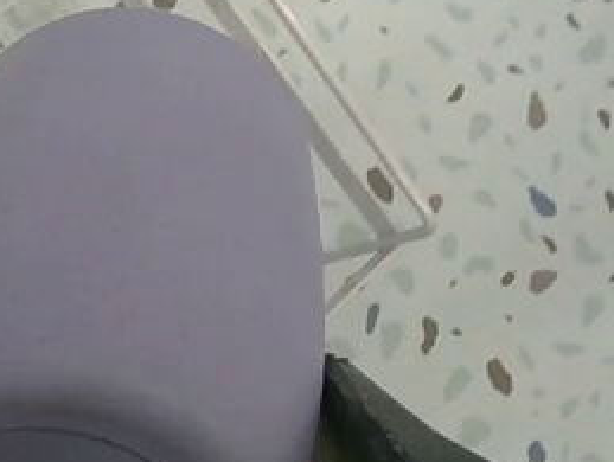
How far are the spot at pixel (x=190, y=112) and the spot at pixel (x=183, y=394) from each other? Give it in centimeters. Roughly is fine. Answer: ~5 cm
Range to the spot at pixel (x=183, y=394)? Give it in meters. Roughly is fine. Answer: ~0.10 m
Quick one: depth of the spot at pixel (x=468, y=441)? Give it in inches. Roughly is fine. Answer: ~19 in
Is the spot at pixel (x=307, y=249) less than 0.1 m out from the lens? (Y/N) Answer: N
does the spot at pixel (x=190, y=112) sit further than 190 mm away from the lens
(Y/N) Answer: N
